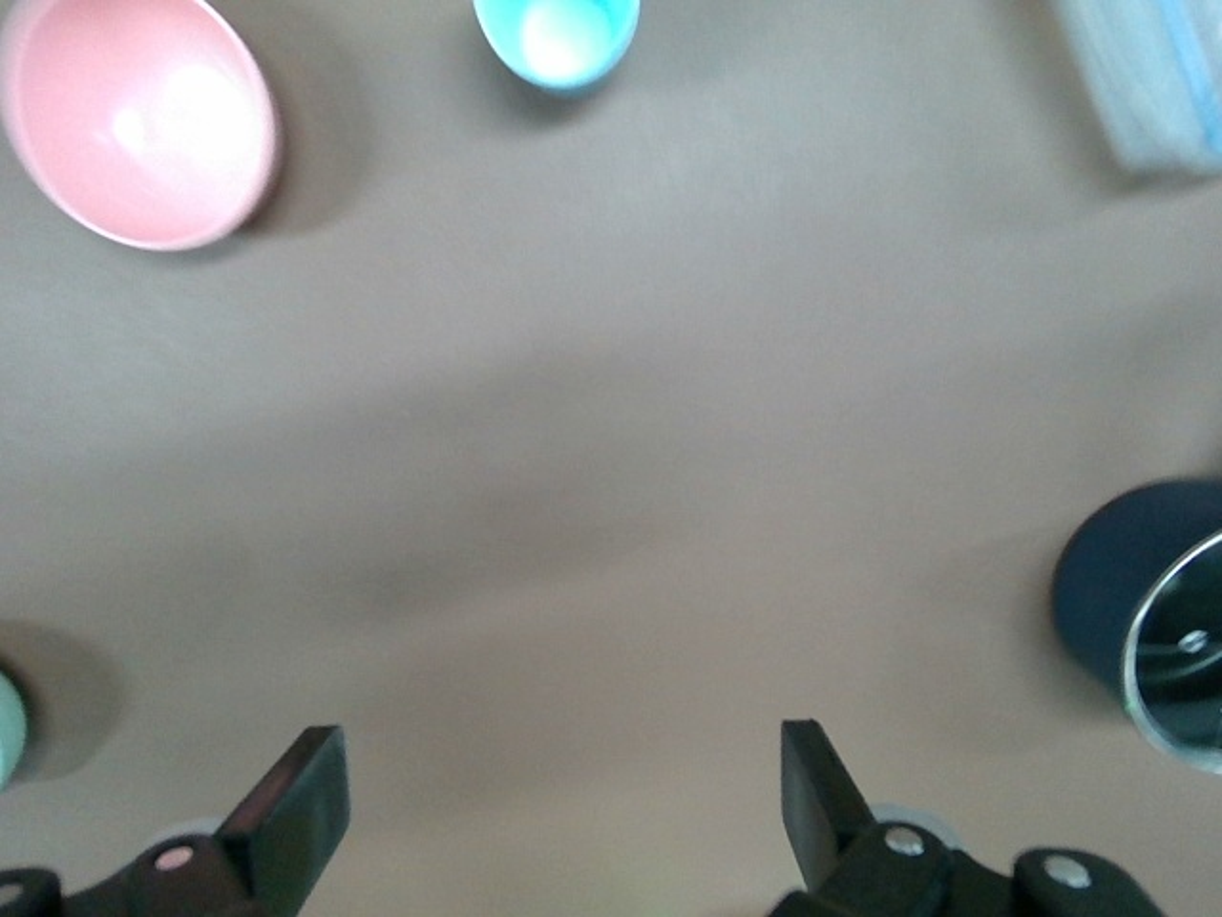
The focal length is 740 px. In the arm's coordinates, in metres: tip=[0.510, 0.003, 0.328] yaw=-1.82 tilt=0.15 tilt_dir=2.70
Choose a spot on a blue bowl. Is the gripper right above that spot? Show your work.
Blue bowl: at (562, 46)
Where the gripper would land: (608, 422)
Error right in the picture ≈ -0.024 m
Error up in the picture ≈ 0.220 m
Picture right, in the arm's axes = (cos(yaw), sin(yaw)) = (cos(-1.82), sin(-1.82)) = (-0.247, -0.969)
Picture up, in the arm's axes = (-sin(yaw), cos(yaw)) = (0.969, -0.247)
Move = error right · picture right + error up · picture up = -0.024 · (-0.247, -0.969) + 0.220 · (0.969, -0.247) = (0.219, -0.031) m
Target = tip + move = (0.510, 0.003) + (0.219, -0.031) = (0.729, -0.028) m
Length of the move = √(0.219² + (-0.031)²) = 0.221 m
Lined up (within 0.02 m)? 0.221 ≥ 0.02, so no
